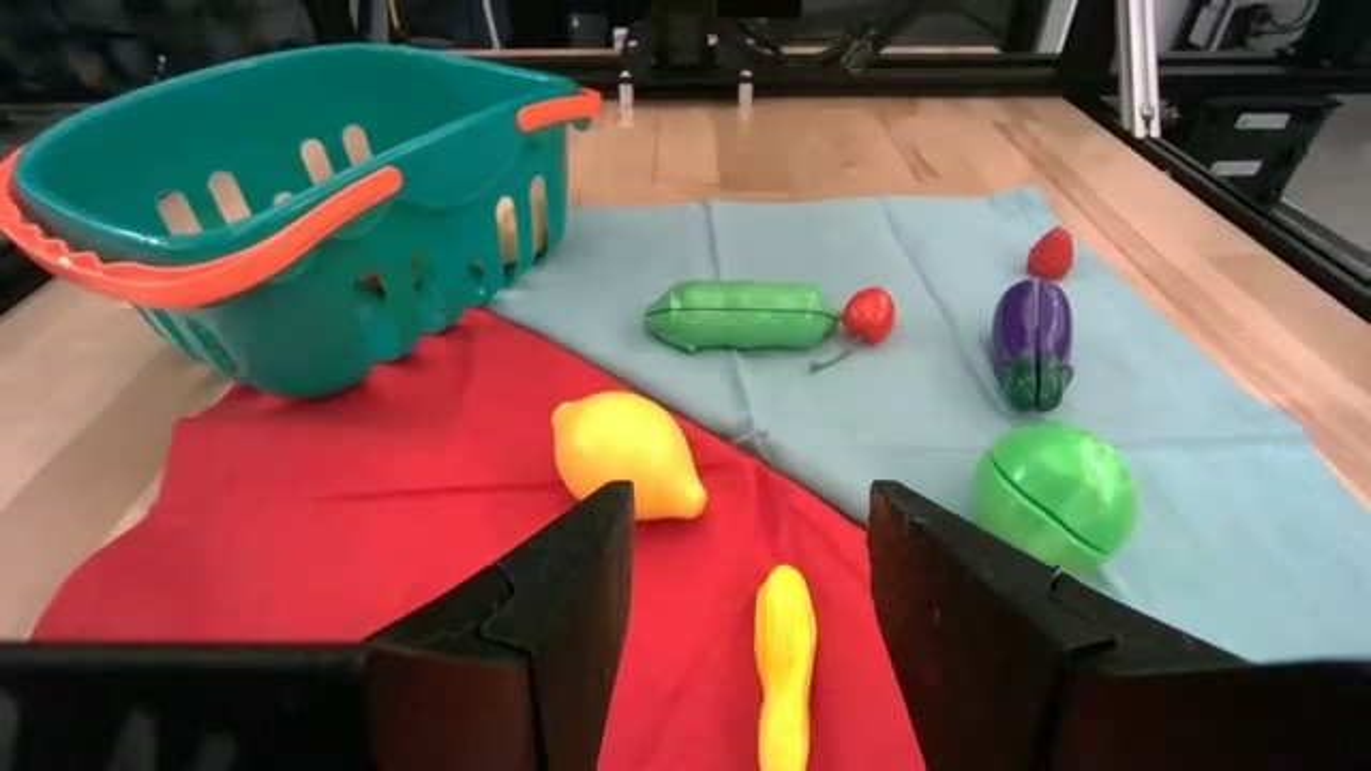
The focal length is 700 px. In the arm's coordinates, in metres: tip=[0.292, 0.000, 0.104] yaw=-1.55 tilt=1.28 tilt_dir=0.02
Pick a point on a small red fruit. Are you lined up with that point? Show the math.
Small red fruit: at (870, 315)
Spot straight below the gripper: below the picture
Gap right in the picture ≈ 0.072 m
Gap up in the picture ≈ 0.203 m
Picture right, in the arm's axes = (cos(yaw), sin(yaw)) = (cos(-1.55), sin(-1.55)) = (0.021, -1.000)
Picture up, in the arm's axes = (-sin(yaw), cos(yaw)) = (1.000, 0.021)
Move = gap right × picture right + gap up × picture up = 0.072 × (0.021, -1.000) + 0.203 × (1.000, 0.021) = (0.205, -0.068) m
New position = tip + move = (0.292, 0.000) + (0.205, -0.068) = (0.497, -0.068) m
Distance to move = √(0.205² + (-0.068)²) = 0.216 m
Lined up (within 0.02 m)? 0.216 ≥ 0.02, so no
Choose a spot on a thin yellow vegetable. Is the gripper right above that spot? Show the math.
Thin yellow vegetable: at (782, 658)
Spot straight below the gripper: below the picture
Gap right in the picture ≈ 0.015 m
Gap up in the picture ≈ 0.034 m
Picture right, in the arm's axes = (cos(yaw), sin(yaw)) = (cos(-1.55), sin(-1.55)) = (0.021, -1.000)
Picture up, in the arm's axes = (-sin(yaw), cos(yaw)) = (1.000, 0.021)
Move = gap right × picture right + gap up × picture up = 0.015 × (0.021, -1.000) + 0.034 × (1.000, 0.021) = (0.034, -0.014) m
New position = tip + move = (0.292, 0.000) + (0.034, -0.014) = (0.326, -0.014) m
Distance to move = √(0.034² + (-0.014)²) = 0.037 m
Lined up (within 0.02 m)? 0.037 ≥ 0.02, so no
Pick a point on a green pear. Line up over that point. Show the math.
Green pear: at (1055, 491)
Spot straight below the gripper: below the picture
Gap right in the picture ≈ 0.100 m
Gap up in the picture ≈ 0.073 m
Picture right, in the arm's axes = (cos(yaw), sin(yaw)) = (cos(-1.55), sin(-1.55)) = (0.021, -1.000)
Picture up, in the arm's axes = (-sin(yaw), cos(yaw)) = (1.000, 0.021)
Move = gap right × picture right + gap up × picture up = 0.100 × (0.021, -1.000) + 0.073 × (1.000, 0.021) = (0.075, -0.098) m
New position = tip + move = (0.292, 0.000) + (0.075, -0.098) = (0.367, -0.098) m
Distance to move = √(0.075² + (-0.098)²) = 0.123 m
Already lined up (within 0.02 m)? 0.123 ≥ 0.02, so no
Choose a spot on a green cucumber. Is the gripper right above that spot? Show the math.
Green cucumber: at (742, 315)
Spot straight below the gripper: below the picture
Gap right in the picture ≈ 0.012 m
Gap up in the picture ≈ 0.195 m
Picture right, in the arm's axes = (cos(yaw), sin(yaw)) = (cos(-1.55), sin(-1.55)) = (0.021, -1.000)
Picture up, in the arm's axes = (-sin(yaw), cos(yaw)) = (1.000, 0.021)
Move = gap right × picture right + gap up × picture up = 0.012 × (0.021, -1.000) + 0.195 × (1.000, 0.021) = (0.195, -0.008) m
New position = tip + move = (0.292, 0.000) + (0.195, -0.008) = (0.487, -0.008) m
Distance to move = √(0.195² + (-0.008)²) = 0.195 m
Lined up (within 0.02 m)? 0.195 ≥ 0.02, so no
